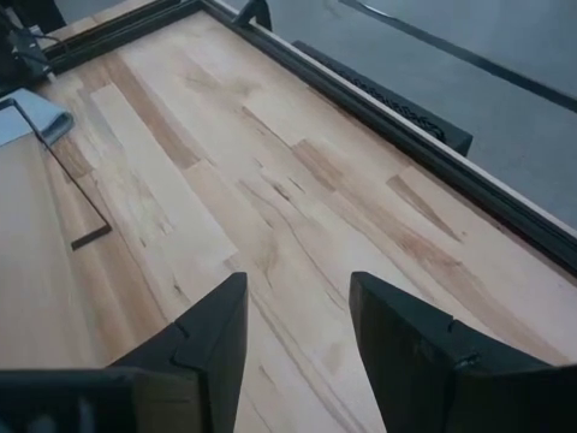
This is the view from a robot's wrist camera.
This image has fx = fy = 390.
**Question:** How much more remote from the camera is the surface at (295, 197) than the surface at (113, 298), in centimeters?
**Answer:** Roughly 6.0 cm

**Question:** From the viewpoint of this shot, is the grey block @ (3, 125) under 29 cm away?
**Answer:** No

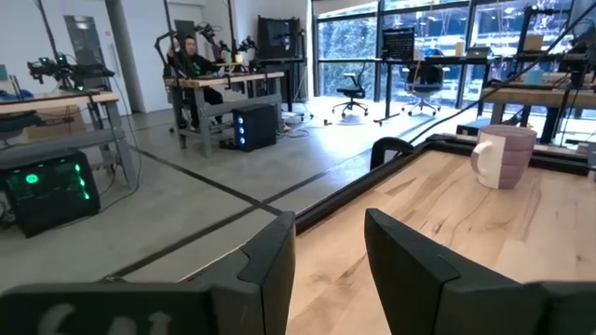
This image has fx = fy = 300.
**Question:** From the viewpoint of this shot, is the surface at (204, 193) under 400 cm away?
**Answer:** Yes

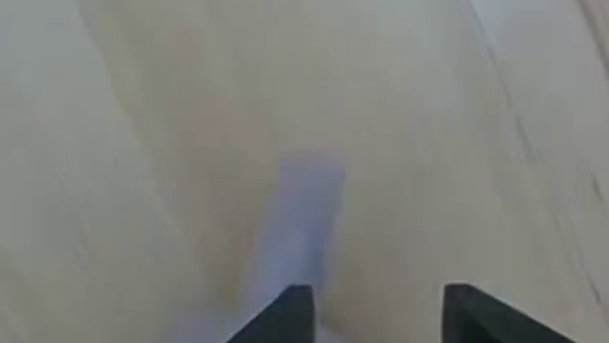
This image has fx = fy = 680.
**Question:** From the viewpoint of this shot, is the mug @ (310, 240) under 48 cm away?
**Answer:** Yes

